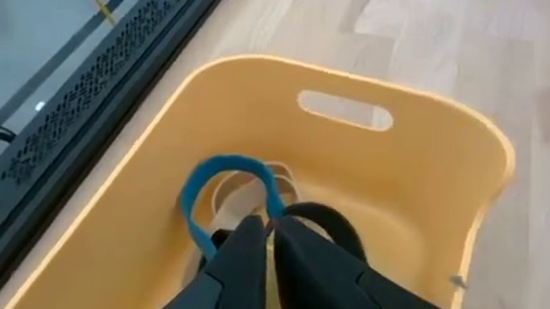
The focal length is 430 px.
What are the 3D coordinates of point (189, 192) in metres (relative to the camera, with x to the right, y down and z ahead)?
(-0.044, 0.019, 0.218)

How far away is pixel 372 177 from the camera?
0.775ft

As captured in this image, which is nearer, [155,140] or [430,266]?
[155,140]

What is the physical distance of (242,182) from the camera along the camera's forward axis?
0.24m

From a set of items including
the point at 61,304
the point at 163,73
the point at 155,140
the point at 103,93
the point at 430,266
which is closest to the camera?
the point at 61,304

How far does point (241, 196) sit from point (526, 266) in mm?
147

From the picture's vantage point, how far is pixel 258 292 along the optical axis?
0.07m

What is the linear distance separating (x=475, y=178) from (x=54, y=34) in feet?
6.51

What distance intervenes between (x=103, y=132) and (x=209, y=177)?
92 mm

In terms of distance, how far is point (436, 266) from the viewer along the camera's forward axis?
20.9cm

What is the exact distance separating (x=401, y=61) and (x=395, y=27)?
0.135 feet

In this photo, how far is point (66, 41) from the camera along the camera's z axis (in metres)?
1.75

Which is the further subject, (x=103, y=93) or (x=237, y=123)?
(x=103, y=93)

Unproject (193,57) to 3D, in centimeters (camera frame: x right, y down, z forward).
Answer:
(-6.6, -7.8, 33.8)

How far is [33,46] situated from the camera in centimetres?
174.2

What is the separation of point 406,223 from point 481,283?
44 mm

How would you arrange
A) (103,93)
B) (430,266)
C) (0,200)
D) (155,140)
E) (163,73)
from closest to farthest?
(155,140), (430,266), (103,93), (163,73), (0,200)

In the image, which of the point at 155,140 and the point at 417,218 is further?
the point at 417,218

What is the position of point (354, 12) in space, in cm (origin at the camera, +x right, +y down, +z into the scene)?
(6.5, -11.8, 36.6)

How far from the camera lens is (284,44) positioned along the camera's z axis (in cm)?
34.3

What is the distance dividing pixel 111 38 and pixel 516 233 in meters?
0.76

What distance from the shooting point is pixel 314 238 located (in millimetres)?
91

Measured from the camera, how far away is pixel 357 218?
24.2 centimetres
